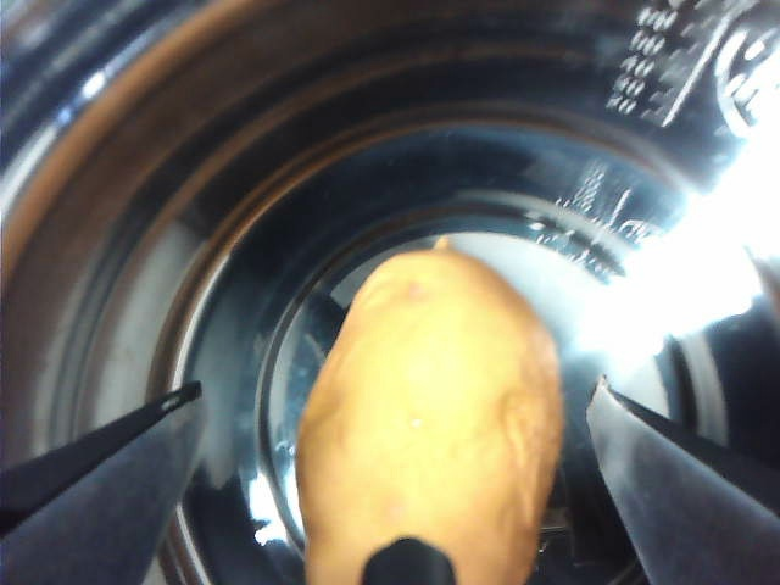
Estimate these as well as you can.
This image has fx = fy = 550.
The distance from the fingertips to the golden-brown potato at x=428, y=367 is 2.5 cm.
